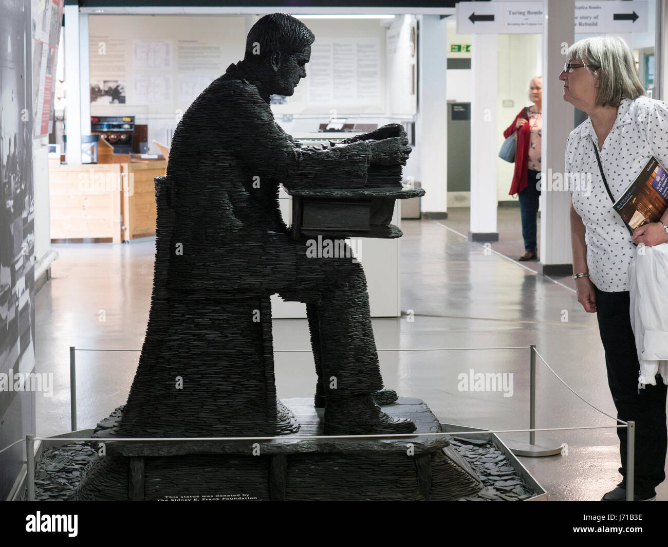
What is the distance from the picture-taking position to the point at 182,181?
3297mm

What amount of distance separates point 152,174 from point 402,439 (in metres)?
10.3

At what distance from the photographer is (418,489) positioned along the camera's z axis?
331 centimetres

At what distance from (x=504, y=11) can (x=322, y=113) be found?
19.7 ft

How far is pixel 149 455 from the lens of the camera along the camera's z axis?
322 centimetres

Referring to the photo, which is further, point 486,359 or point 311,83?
point 311,83

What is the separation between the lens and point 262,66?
3.34 meters

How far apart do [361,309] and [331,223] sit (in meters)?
0.35

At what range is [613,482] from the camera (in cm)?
389

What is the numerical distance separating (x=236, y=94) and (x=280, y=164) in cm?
29

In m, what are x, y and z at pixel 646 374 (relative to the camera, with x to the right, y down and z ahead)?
(1.12, 0.36, 3.29)

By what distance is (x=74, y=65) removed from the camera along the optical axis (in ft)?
42.7

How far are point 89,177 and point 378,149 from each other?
31.2 feet

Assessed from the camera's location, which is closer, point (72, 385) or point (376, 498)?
point (376, 498)

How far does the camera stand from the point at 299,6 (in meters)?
12.7

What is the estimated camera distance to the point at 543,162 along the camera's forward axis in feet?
31.6

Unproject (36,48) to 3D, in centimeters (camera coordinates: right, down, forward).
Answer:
(-249, -188, 766)

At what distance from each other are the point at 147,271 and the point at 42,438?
7.11 metres

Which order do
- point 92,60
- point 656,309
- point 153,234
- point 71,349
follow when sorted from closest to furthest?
point 656,309
point 71,349
point 153,234
point 92,60

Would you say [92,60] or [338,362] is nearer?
[338,362]

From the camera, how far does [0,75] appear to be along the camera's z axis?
128 inches

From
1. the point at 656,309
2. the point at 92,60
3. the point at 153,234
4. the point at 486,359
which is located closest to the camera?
the point at 656,309

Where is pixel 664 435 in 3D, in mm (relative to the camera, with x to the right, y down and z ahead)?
(1240, 608, 3430)
